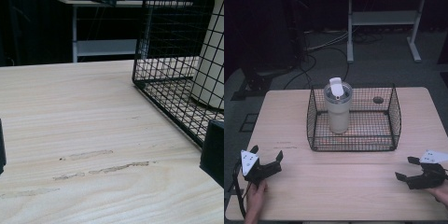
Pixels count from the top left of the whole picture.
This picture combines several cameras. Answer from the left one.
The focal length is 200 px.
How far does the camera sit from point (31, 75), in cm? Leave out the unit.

42.7

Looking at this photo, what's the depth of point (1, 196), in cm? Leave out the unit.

16.4

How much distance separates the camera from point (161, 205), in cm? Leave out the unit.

17.4

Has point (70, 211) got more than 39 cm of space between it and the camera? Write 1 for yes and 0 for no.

0

